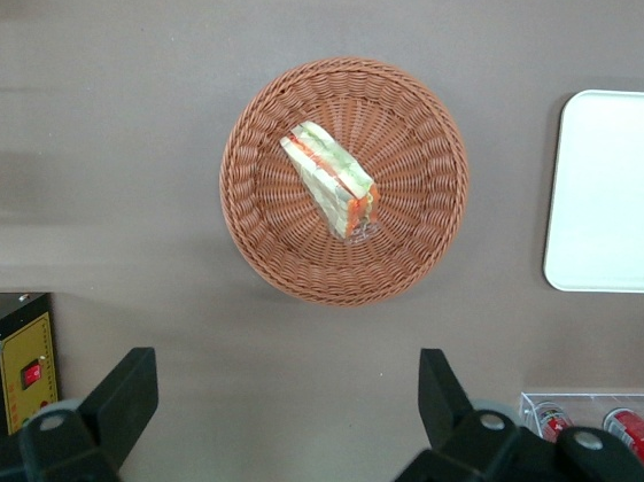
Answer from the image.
Give the pixel coordinates of a sandwich. Answer in JSON.
Answer:
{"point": [331, 178]}
